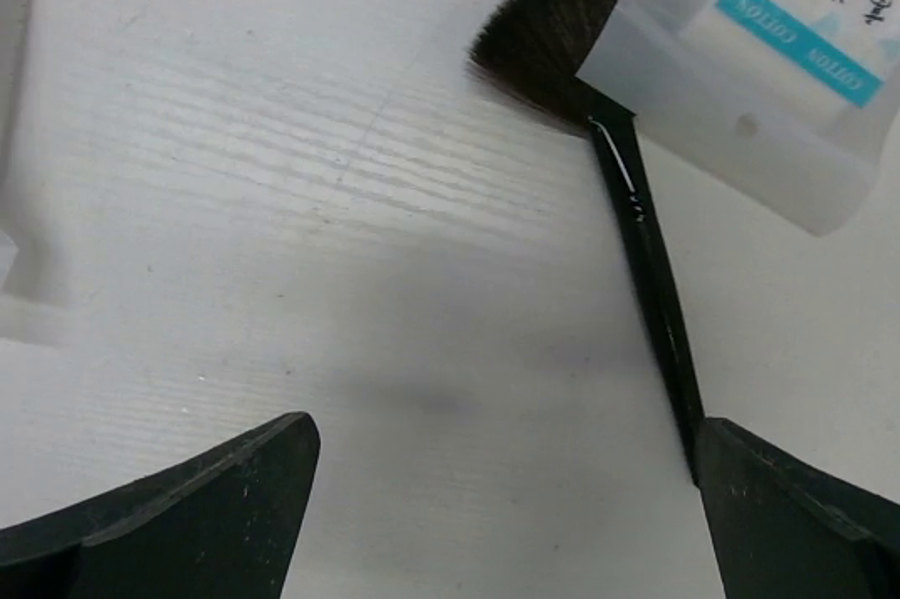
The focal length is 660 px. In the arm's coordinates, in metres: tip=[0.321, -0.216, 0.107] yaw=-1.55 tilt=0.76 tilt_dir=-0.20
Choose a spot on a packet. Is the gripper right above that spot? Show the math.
Packet: at (790, 57)
Where the gripper would land: (464, 368)
Gap right in the picture: about 0.099 m
Gap up in the picture: about 0.103 m
Picture right, in the arm's axes = (cos(yaw), sin(yaw)) = (cos(-1.55), sin(-1.55)) = (0.021, -1.000)
Picture up, in the arm's axes = (-sin(yaw), cos(yaw)) = (1.000, 0.021)
Move = gap right * picture right + gap up * picture up = 0.099 * (0.021, -1.000) + 0.103 * (1.000, 0.021) = (0.105, -0.097) m
New position = tip + move = (0.321, -0.216) + (0.105, -0.097) = (0.426, -0.313) m
Distance to move = sqrt(0.105^2 + (-0.097)^2) = 0.143 m
Lined up (within 0.02 m)? 0.143 >= 0.02, so no
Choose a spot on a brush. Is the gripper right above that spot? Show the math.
Brush: at (647, 277)
Where the gripper would land: (464, 368)
Gap right in the picture: about 0.064 m
Gap up in the picture: about 0.033 m
Picture right, in the arm's axes = (cos(yaw), sin(yaw)) = (cos(-1.55), sin(-1.55)) = (0.021, -1.000)
Picture up, in the arm's axes = (-sin(yaw), cos(yaw)) = (1.000, 0.021)
Move = gap right * picture right + gap up * picture up = 0.064 * (0.021, -1.000) + 0.033 * (1.000, 0.021) = (0.034, -0.063) m
New position = tip + move = (0.321, -0.216) + (0.034, -0.063) = (0.355, -0.279) m
Distance to move = sqrt(0.034^2 + (-0.063)^2) = 0.072 m
Lined up (within 0.02 m)? 0.072 >= 0.02, so no
